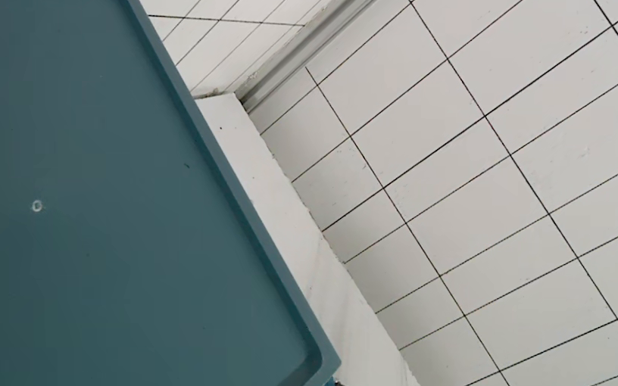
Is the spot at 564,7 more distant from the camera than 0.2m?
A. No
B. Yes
B.

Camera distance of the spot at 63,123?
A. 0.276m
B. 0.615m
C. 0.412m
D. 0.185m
D.

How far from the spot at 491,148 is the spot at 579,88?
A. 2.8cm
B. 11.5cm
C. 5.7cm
B.

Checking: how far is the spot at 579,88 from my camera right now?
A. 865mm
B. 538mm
B.

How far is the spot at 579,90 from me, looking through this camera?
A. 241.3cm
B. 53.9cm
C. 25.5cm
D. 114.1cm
B.

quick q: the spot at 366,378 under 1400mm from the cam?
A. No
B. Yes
B.

